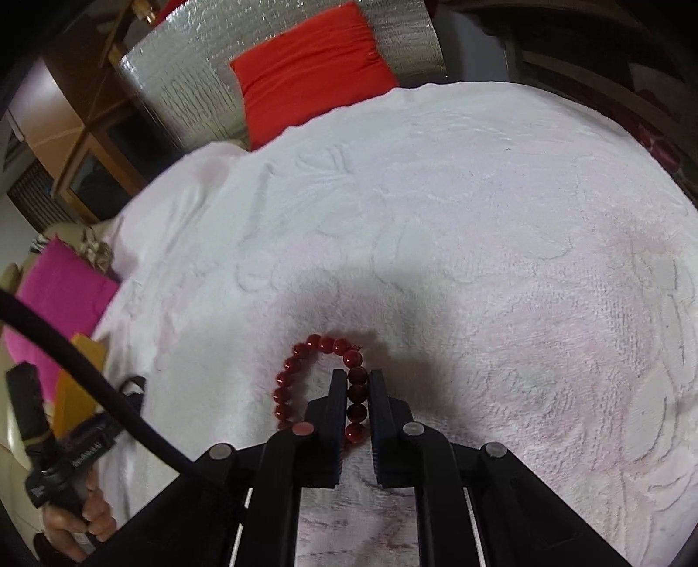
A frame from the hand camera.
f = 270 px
<question>How far does the towel at (501, 261) lie from the point of view of this shot? Give it in centimetres. Leave out the unit.</question>
<answer>14.1</answer>
<question>Looking at this photo, what's the depth of point (240, 256)? Give it in centimetres. Leave out the unit.</question>
<answer>22.7</answer>
<question>Not the pixel distance, the real one: how far is point (556, 427) from the towel at (501, 261)? Give it in centimetres. Leave out the unit.</question>
<answer>9.8</answer>
<question>Point (522, 129): how much farther than point (400, 264)? Give it in centimetres. Leave out the unit.</question>
<answer>3.7</answer>
